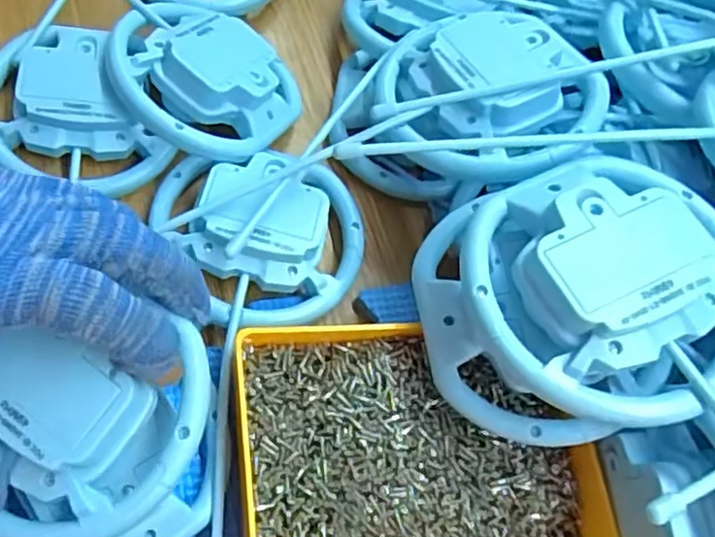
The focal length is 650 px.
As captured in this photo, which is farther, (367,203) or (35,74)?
(367,203)

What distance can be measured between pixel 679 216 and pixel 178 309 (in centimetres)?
18.4

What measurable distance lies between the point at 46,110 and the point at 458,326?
8.40 inches

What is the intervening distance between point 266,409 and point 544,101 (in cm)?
18.2

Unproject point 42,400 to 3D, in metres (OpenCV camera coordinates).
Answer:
(-0.107, 0.045, 0.210)

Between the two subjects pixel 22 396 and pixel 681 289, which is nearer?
pixel 22 396

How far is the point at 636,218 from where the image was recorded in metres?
0.248

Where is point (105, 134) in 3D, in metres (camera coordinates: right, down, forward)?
(-0.124, -0.066, 0.303)

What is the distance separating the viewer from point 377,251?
0.362 metres

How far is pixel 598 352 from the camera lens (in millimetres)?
236

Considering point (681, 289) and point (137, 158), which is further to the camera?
point (137, 158)

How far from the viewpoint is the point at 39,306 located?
0.190m

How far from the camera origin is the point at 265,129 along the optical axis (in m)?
0.323

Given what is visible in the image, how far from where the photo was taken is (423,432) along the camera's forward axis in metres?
0.275

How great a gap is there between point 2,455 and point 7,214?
80 mm

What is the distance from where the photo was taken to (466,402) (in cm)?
27.2

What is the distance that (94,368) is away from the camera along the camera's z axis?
214mm

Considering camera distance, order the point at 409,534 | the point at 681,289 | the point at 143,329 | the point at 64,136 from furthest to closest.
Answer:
the point at 64,136 → the point at 409,534 → the point at 681,289 → the point at 143,329

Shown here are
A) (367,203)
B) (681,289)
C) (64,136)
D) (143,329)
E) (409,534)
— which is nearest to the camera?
(143,329)

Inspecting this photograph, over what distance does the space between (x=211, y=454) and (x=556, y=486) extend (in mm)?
144

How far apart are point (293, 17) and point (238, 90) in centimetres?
11.6

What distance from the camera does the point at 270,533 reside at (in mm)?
245

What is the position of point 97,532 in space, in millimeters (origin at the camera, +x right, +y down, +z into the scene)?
(-87, 88, 213)
